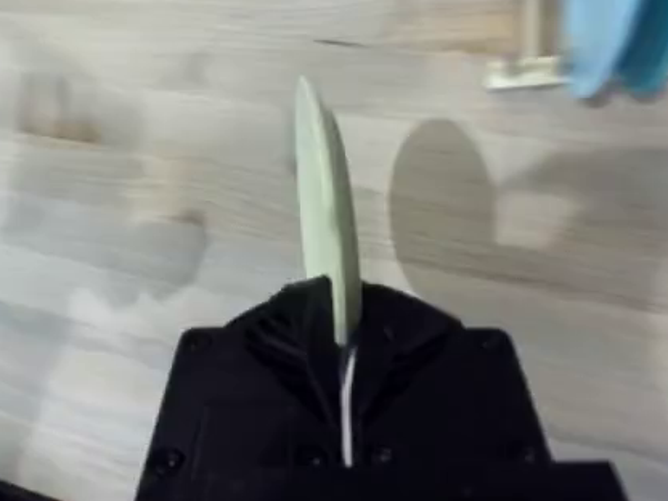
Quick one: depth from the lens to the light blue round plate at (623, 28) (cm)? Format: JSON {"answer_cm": 24.3}
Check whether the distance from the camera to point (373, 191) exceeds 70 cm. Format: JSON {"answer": false}
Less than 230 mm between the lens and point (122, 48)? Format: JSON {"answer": false}
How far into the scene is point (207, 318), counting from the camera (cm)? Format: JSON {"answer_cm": 42.9}
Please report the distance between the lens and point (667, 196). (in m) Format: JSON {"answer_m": 0.337}
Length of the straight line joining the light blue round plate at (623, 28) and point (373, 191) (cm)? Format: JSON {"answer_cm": 18.0}
